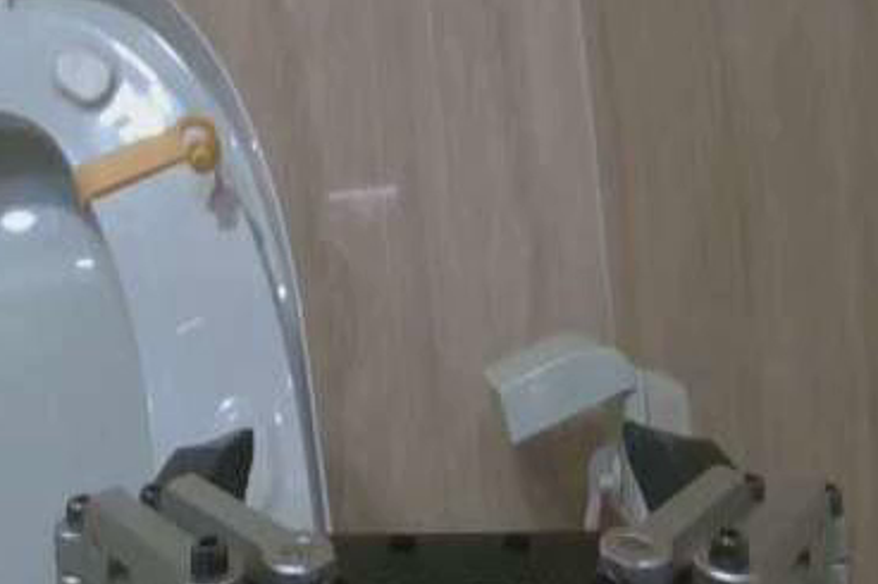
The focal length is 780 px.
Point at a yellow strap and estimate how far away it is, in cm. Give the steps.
Pixel: (192, 141)
Opposite edges: (75, 178), (218, 139)
Apparent size = sqrt((218 - 75)^2 + (178 - 139)^2) = 148 px
True size ≈ 8.5 cm
Depth = focal length * true size / apparent size = 780 * 8.5 / 148 = 44.8 cm
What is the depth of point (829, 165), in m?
0.451
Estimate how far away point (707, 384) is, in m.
0.628
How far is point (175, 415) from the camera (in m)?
0.391
